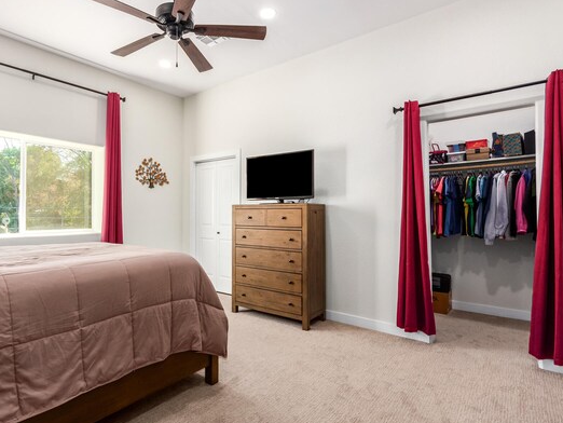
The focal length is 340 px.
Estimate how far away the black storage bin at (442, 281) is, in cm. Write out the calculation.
Edge pixels: (441, 272), (441, 292)
Physical size ~ 23.7 cm
Size in the image = 292 - 272 = 20 px
Distance from the camera = focal length * physical size / size in the image = 340 * 23.7 / 20 = 402.9 cm
